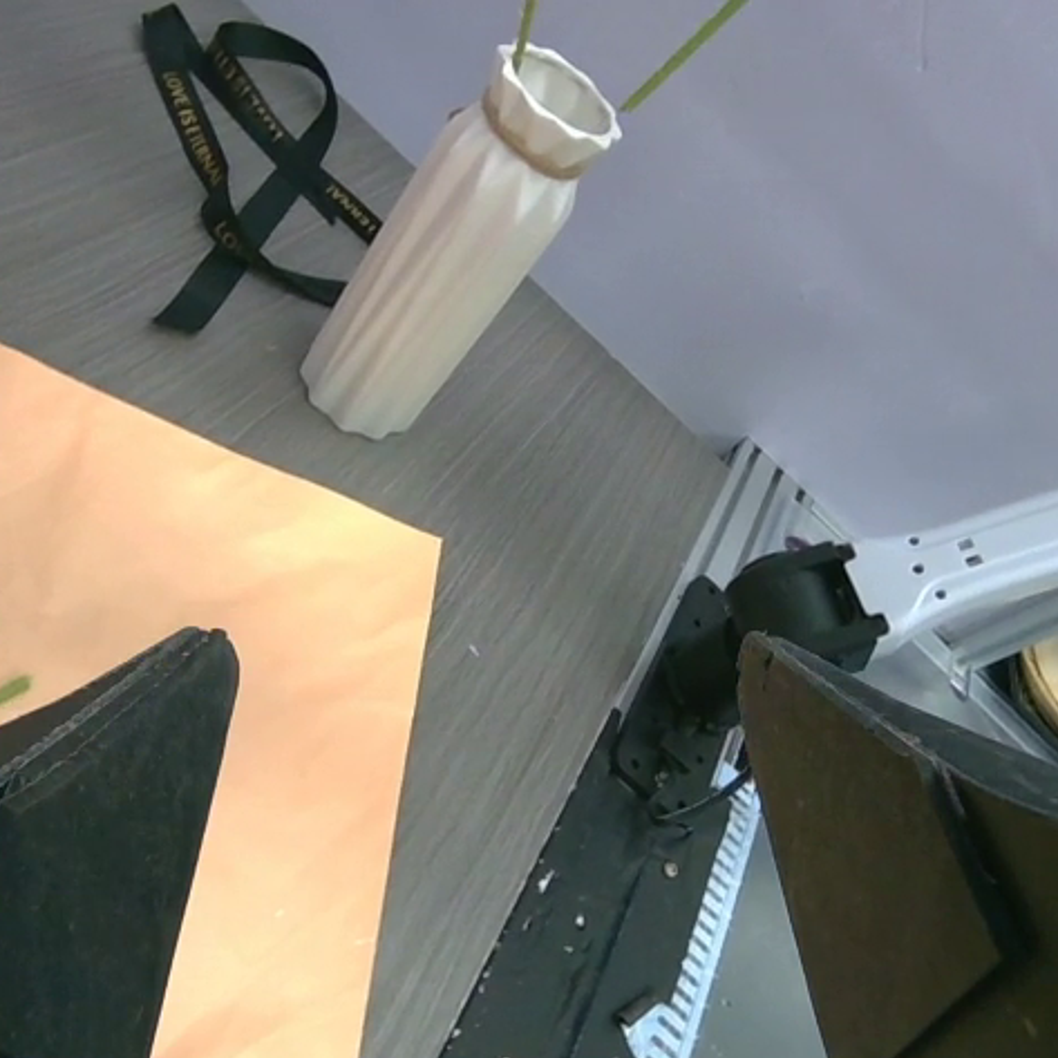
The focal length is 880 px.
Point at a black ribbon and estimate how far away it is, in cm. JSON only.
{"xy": [177, 61], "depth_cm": 64.4}
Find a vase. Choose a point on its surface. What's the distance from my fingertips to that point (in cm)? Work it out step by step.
Where the fingertips would meet: pixel (485, 649), depth ≈ 14.9 cm
Vase: pixel (486, 202), depth ≈ 42.7 cm
Forward = object depth − fingertip depth = 42.7 − 14.9 = 27.8 cm
Right of the fingertips ≈ -0.6 cm
Down from the fingertips ≈ -18.4 cm
Straight-line distance = √(forward² + right² + down²) = √(27.8² + (-0.6)² + (-18.4)²) = 33.3 cm
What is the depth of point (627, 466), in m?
0.707
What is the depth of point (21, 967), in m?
0.082
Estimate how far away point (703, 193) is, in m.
0.711
